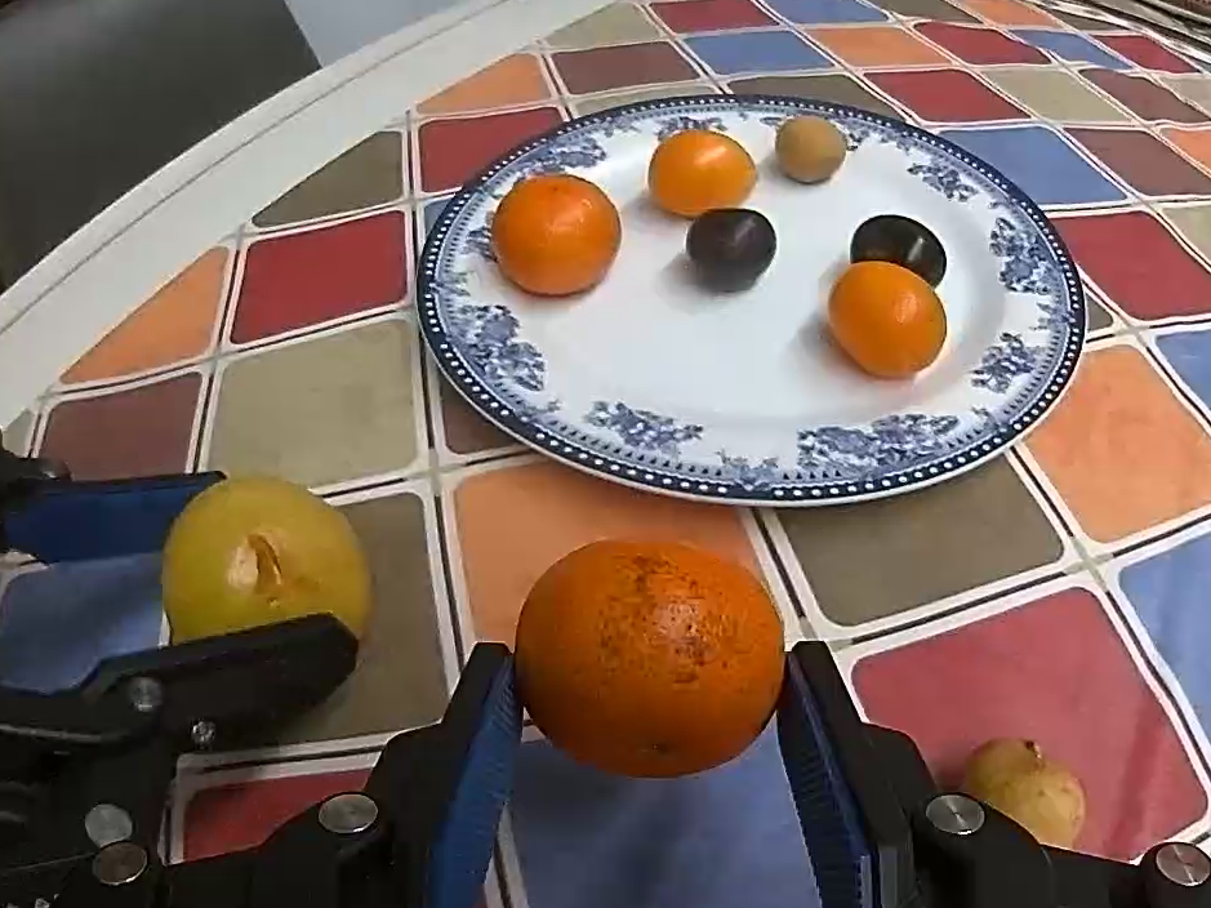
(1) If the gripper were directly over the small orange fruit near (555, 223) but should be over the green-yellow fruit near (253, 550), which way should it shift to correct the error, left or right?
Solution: Left.
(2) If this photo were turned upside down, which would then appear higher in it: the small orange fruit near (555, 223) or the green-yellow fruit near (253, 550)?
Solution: The green-yellow fruit.
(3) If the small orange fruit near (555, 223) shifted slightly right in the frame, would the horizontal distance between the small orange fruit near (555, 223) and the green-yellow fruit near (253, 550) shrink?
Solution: No.
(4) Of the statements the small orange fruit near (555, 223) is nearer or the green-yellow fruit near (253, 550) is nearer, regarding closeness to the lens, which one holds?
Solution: The green-yellow fruit is nearer.
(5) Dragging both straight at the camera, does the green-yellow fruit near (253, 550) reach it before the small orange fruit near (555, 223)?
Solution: Yes.
